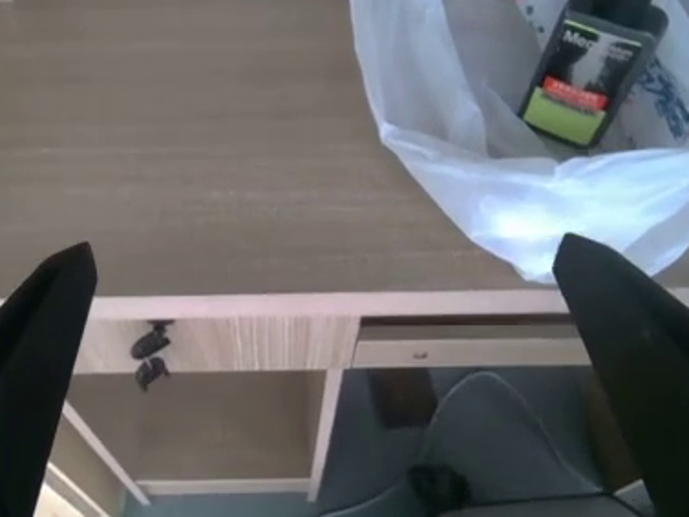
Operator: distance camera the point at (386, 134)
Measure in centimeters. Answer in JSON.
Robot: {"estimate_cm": 40.8}
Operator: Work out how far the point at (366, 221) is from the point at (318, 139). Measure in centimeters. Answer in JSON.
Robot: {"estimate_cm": 8.3}
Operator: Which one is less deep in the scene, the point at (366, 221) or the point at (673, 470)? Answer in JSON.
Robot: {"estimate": "point at (673, 470)"}
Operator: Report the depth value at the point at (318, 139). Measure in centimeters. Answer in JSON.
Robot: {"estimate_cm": 45.5}
